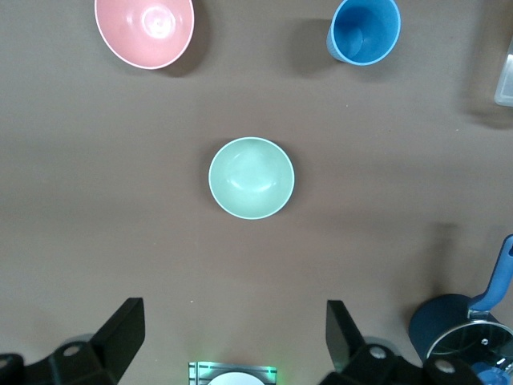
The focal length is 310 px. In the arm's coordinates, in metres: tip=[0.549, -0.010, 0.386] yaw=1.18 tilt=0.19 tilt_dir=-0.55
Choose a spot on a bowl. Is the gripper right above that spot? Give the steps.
Bowl: at (252, 172)
Going straight down, the gripper lands at: (256, 162)
Gap right in the picture ~ -0.007 m
Gap up in the picture ~ -0.016 m
Picture right, in the arm's axes = (cos(yaw), sin(yaw)) = (cos(1.18), sin(1.18)) = (0.381, 0.925)
Picture up, in the arm's axes = (-sin(yaw), cos(yaw)) = (-0.925, 0.381)
Move = gap right * picture right + gap up * picture up = -0.007 * (0.381, 0.925) + (-0.016) * (-0.925, 0.381) = (0.012, -0.013) m
New position = tip + move = (0.549, -0.010) + (0.012, -0.013) = (0.561, -0.023) m
Length of the move = sqrt(0.012**2 + (-0.013)**2) = 0.018 m
Lined up (within 0.02 m)? 0.018 < 0.02, so yes
